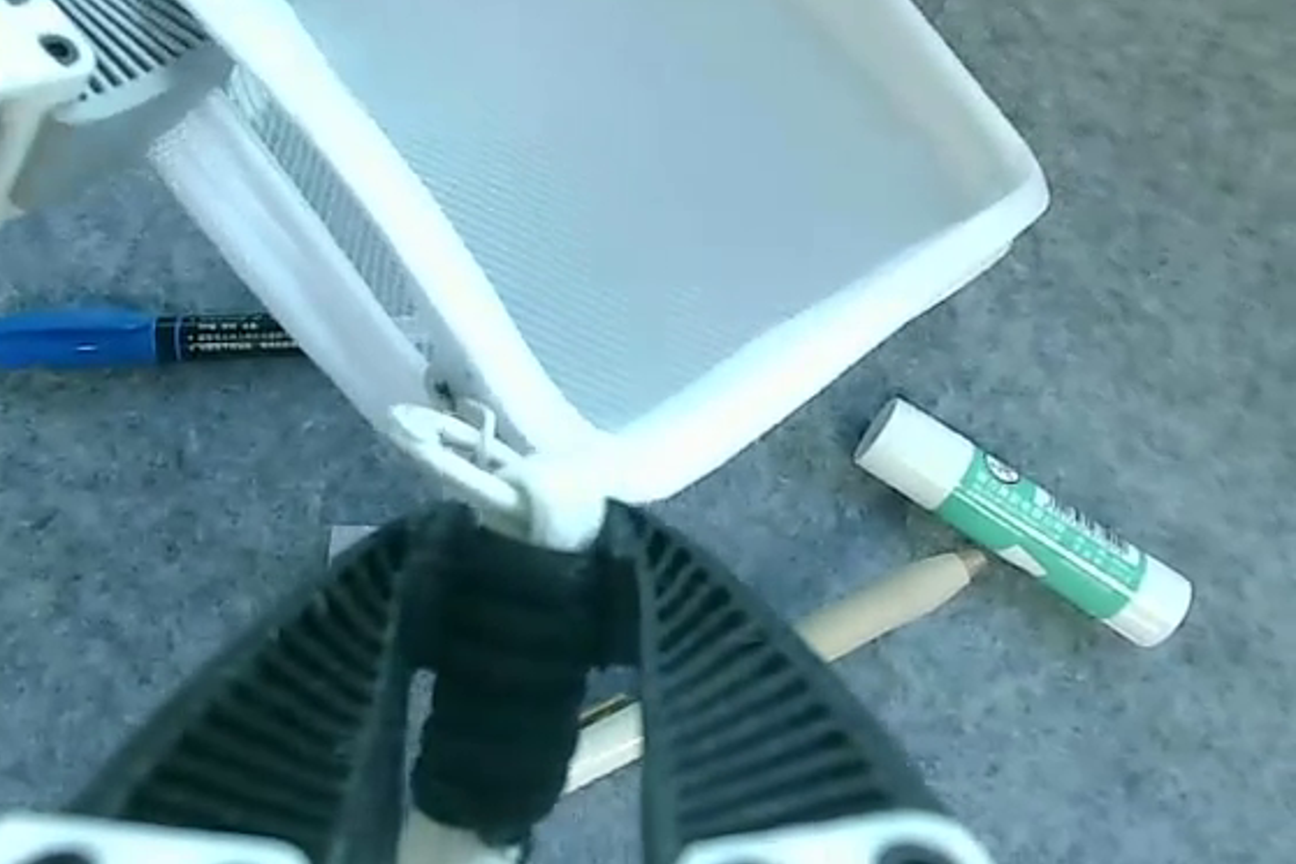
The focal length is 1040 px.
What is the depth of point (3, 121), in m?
0.13
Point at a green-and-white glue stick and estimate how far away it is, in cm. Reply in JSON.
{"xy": [912, 450], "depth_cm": 25.2}
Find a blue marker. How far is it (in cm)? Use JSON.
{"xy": [86, 334], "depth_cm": 24.2}
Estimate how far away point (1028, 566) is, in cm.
25.2
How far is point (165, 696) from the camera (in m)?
0.23
